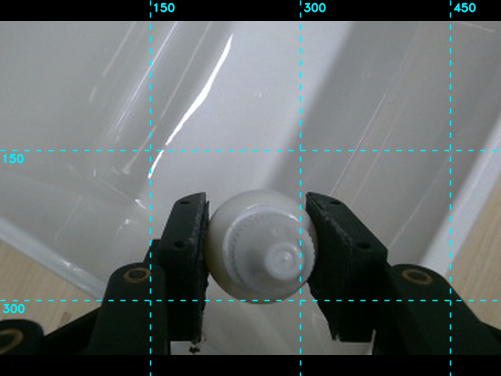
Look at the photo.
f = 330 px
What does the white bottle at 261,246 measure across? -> 3 cm
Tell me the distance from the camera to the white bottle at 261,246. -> 8 cm
